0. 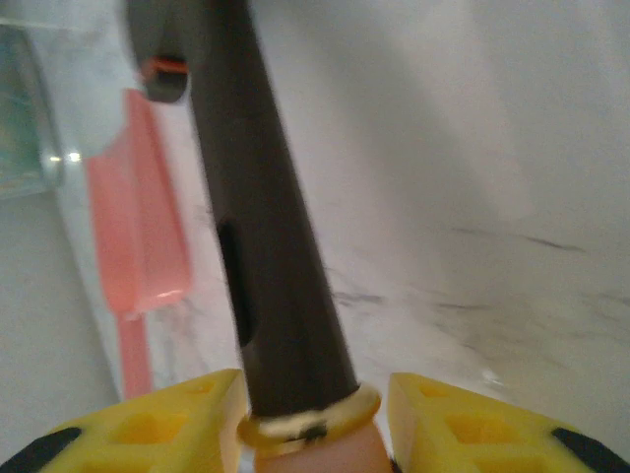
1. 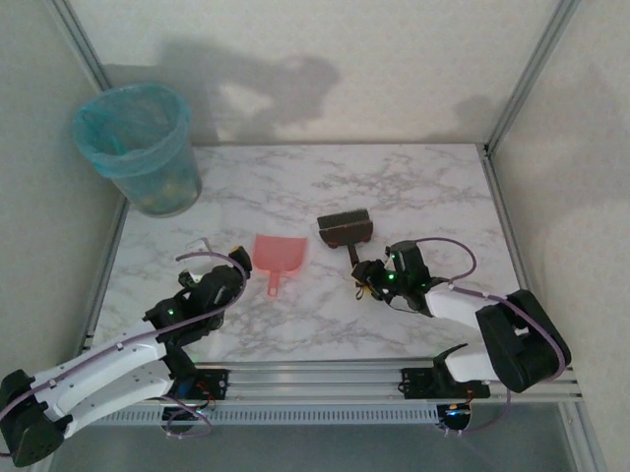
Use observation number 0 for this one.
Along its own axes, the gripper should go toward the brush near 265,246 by 1cm left and 4cm up.
